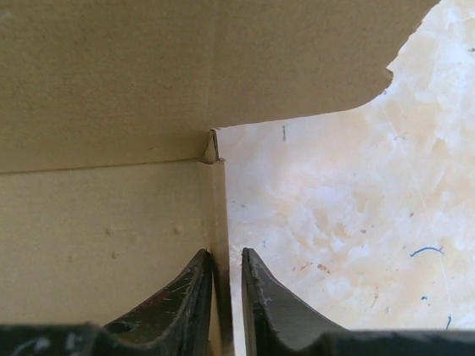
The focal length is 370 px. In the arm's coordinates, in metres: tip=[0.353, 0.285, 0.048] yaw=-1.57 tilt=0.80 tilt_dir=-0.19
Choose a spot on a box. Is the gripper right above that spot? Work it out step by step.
Box: pixel (55, 101)
Where the gripper would land: (222, 250)
Gap right in the image ≈ -0.057 m
Gap up in the image ≈ 0.054 m
Image right, in the arm's axes = (cos(yaw), sin(yaw)) = (cos(-1.57), sin(-1.57)) = (0.001, -1.000)
Image up, in the arm's axes = (-sin(yaw), cos(yaw)) = (1.000, 0.001)
Move = gap right * image right + gap up * image up = -0.057 * (0.001, -1.000) + 0.054 * (1.000, 0.001) = (0.054, 0.057) m
New position = tip + move = (0.353, 0.285) + (0.054, 0.057) = (0.407, 0.342) m
Distance to move = sqrt(0.054^2 + 0.057^2) = 0.079 m
Lined up (within 0.02 m)? 0.079 >= 0.02, so no
